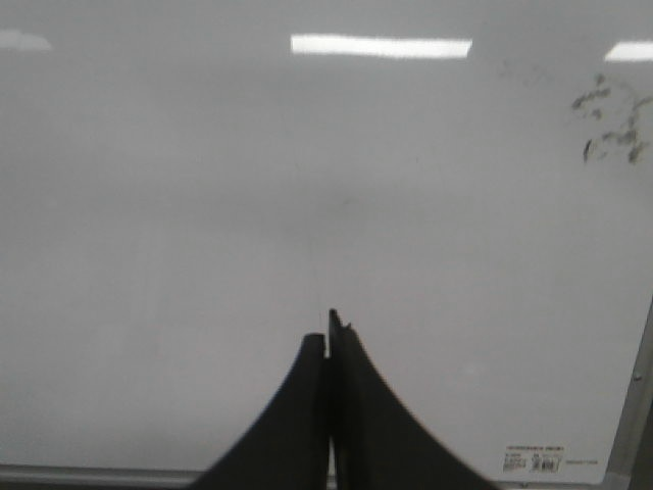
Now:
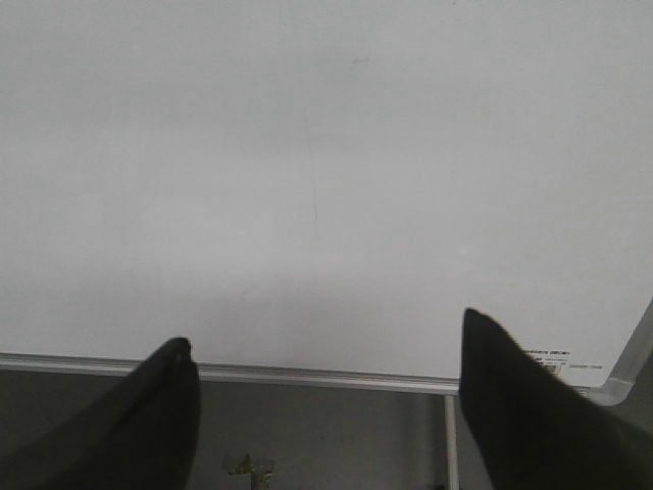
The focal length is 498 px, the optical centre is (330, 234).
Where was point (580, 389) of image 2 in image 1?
[580, 487]
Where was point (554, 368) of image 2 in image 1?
[552, 465]
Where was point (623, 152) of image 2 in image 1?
[571, 257]
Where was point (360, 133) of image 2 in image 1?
[354, 249]
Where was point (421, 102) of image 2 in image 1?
[401, 223]
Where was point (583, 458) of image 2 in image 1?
on the gripper
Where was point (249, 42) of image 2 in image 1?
[265, 184]
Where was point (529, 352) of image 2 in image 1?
[525, 449]
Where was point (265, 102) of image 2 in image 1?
[278, 227]
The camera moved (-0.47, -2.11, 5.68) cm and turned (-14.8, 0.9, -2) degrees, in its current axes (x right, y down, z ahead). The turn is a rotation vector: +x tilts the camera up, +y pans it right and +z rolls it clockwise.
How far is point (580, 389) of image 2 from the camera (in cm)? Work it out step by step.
Match in image 1: (580, 487)
Lens distortion: small
Without the rotation = (580, 487) rotated by (14.8, -0.9, 2) degrees = (542, 347)
Shift in y = 347 - 389 = -42 px
Pixels from centre = 347 - 234 = 113 px
Depth = (focal length * move down - pixels from centre * move ahead) / shift = (498 * (-2.11) - 113 * 5.68) / (-42) = (-1050.78 - 641.84) / (-42) = -1692.62 / (-42) = 40.3 cm
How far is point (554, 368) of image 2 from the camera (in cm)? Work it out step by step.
Match in image 1: (552, 465)
Lens distortion: small
Without the rotation = (552, 465) rotated by (14.8, -0.9, 2) degrees = (520, 328)
Shift in y = 328 - 368 = -40 px
Pixels from centre = 328 - 234 = 94 px
Depth = (focal length * move down - pixels from centre * move ahead) / shift = (498 * (-2.11) - 94 * 5.68) / (-40) = (-1050.78 - 533.92) / (-40) = -1584.7 / (-40) = 39.6 cm
